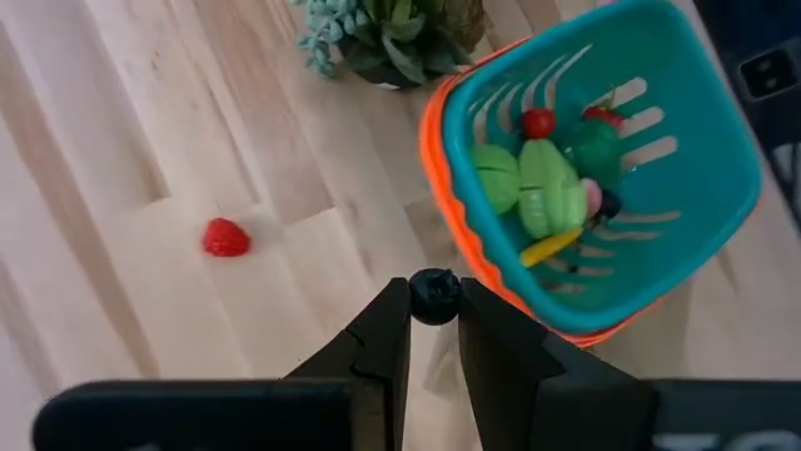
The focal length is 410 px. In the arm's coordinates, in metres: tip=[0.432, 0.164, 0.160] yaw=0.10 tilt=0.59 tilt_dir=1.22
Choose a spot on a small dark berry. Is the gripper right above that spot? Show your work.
Small dark berry: pixel (436, 297)
Spot straight below the gripper: (440, 299)
Error right in the picture: about -0.004 m
Error up in the picture: about 0.000 m
Picture right, in the arm's axes = (cos(yaw), sin(yaw)) = (cos(0.10), sin(0.10)) = (0.995, 0.100)
Picture up, in the arm's axes = (-sin(yaw), cos(yaw)) = (-0.100, 0.995)
Move = error right * picture right + error up * picture up = -0.004 * (0.995, 0.100) + 0.000 * (-0.100, 0.995) = (-0.004, 0.000) m
Goal = tip + move = (0.432, 0.164) + (-0.004, 0.000) = (0.428, 0.164) m
Length of the move = sqrt((-0.004)^2 + 0.000^2) = 0.004 m
Lined up (within 0.02 m)? 0.004 < 0.02, so yes
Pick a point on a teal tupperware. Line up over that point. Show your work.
Teal tupperware: pixel (701, 163)
Spot straight below the gripper: (440, 299)
Error right in the picture: about 0.261 m
Error up in the picture: about 0.103 m
Picture right, in the arm's axes = (cos(yaw), sin(yaw)) = (cos(0.10), sin(0.10)) = (0.995, 0.100)
Picture up, in the arm's axes = (-sin(yaw), cos(yaw)) = (-0.100, 0.995)
Move = error right * picture right + error up * picture up = 0.261 * (0.995, 0.100) + 0.103 * (-0.100, 0.995) = (0.249, 0.129) m
Goal = tip + move = (0.432, 0.164) + (0.249, 0.129) = (0.681, 0.293) m
Length of the move = sqrt(0.249^2 + 0.129^2) = 0.280 m
Already lined up (within 0.02 m)? 0.280 >= 0.02, so no
